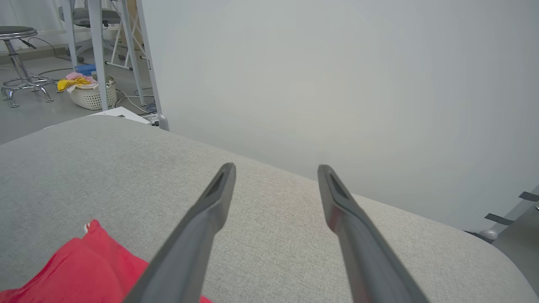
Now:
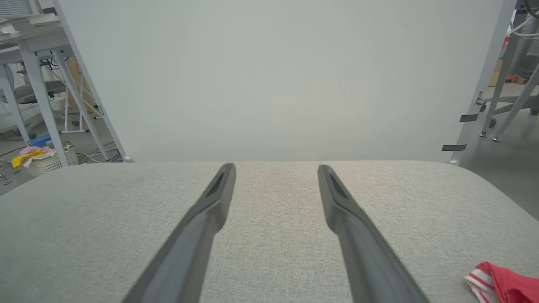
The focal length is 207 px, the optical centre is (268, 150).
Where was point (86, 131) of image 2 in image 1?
[130, 69]
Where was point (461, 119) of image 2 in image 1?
[521, 195]
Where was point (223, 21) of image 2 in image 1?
[298, 10]
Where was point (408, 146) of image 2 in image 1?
[451, 202]
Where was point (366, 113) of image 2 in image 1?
[421, 155]
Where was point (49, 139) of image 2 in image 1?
[94, 69]
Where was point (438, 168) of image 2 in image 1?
[482, 253]
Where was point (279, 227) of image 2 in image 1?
[298, 276]
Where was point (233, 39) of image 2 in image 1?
[302, 33]
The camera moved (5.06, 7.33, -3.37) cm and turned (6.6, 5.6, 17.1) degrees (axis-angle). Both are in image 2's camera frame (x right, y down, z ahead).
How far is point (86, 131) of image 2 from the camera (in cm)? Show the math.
In image 1: (130, 69)
Lens distortion: small
Without the rotation = (130, 69) rotated by (-6.6, -5.6, -17.1) degrees = (88, 139)
Parallax in y = 139 - 131 = 8 px, too small to triangulate
Estimated depth ≈ 204.6 cm
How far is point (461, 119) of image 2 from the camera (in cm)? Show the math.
In image 1: (521, 195)
Lens distortion: too large to triangulate
Estimated depth ≈ 55.5 cm
